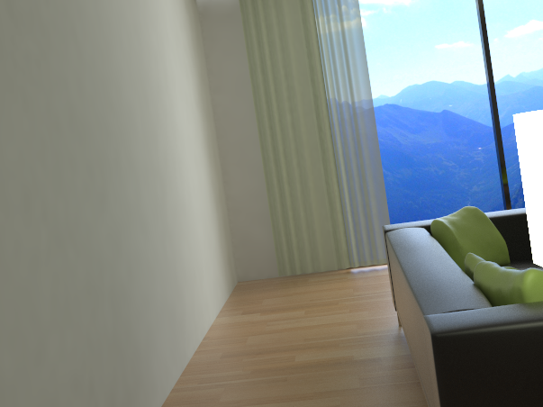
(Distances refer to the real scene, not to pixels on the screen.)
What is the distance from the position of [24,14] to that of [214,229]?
365 cm

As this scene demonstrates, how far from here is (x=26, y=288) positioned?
8.47 ft

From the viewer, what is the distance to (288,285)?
673cm

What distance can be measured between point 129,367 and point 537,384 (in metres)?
1.86

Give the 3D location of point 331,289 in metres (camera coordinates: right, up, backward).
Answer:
(0.47, -0.67, -6.35)

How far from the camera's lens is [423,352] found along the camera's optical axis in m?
2.96

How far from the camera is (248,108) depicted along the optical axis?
706cm

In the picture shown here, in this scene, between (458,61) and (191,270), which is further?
(458,61)

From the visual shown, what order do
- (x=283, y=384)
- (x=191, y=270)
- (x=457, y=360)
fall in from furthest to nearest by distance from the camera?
(x=191, y=270) → (x=283, y=384) → (x=457, y=360)

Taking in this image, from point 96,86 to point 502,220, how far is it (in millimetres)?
2457

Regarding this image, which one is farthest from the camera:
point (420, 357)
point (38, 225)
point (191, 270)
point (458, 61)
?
point (458, 61)

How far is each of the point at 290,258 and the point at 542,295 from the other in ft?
14.6

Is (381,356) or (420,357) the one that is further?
(381,356)

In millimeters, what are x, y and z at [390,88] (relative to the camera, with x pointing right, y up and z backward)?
(1931, 1870, -13006)

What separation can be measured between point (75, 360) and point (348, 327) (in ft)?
8.21

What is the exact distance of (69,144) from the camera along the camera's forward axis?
125 inches

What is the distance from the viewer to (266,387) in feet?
13.6

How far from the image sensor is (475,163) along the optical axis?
13044 mm

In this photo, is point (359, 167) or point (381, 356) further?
point (359, 167)

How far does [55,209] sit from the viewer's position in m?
2.92

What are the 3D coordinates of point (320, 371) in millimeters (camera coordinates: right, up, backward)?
(255, -885, -4305)

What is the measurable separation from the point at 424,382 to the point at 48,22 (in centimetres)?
203

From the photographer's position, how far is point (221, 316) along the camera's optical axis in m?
5.93
